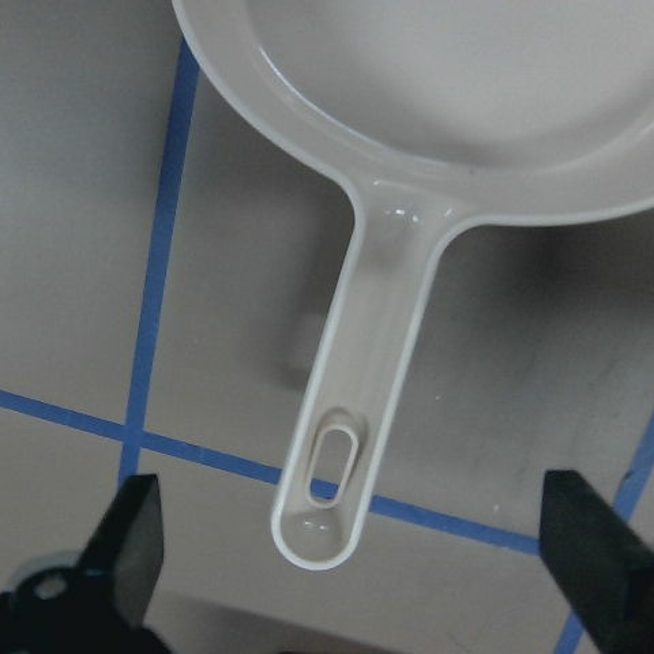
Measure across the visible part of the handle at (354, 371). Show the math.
Real size ≈ 13.1 cm
Opposite edges: (289, 559), (414, 199)
Apparent size = √((414 − 289)² + (559 − 199)²) = 381 px
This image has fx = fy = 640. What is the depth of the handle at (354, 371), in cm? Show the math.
Distance from the camera = focal length × real size ÷ apparent size = 640 × 13.1 ÷ 381 = 22.0 cm
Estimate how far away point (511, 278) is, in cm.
27.3
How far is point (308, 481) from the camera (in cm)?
22.3
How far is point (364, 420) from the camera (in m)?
0.217
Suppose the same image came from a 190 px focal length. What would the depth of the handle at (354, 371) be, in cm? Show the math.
Distance from the camera = focal length × real size ÷ apparent size = 190 × 13.1 ÷ 381 = 6.5 cm
